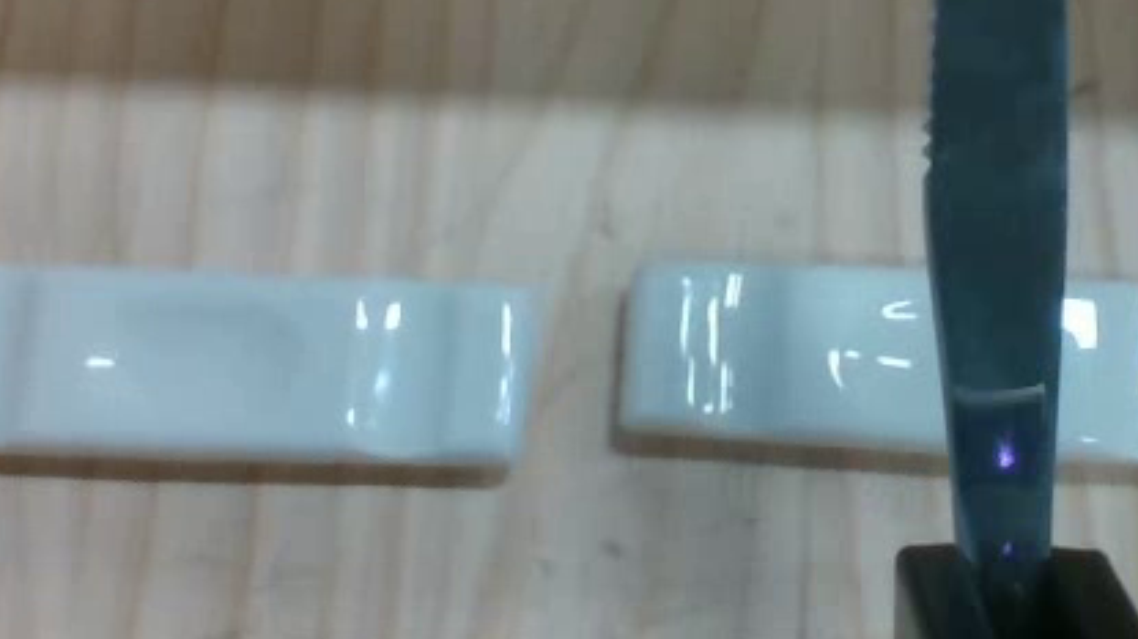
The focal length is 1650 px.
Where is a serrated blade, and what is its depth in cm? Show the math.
Location: (999, 102)
Endpoints: (930, 131), (1065, 131)
Size in pixels = 1065 − 930 = 135 px
Physical size ≈ 1.4 cm
Distance = focal length × physical size / size in pixels = 1650 × 1.4 / 135 = 17.1 cm
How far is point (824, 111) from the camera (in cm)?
31.0
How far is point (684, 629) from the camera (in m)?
0.284
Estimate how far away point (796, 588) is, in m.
0.287
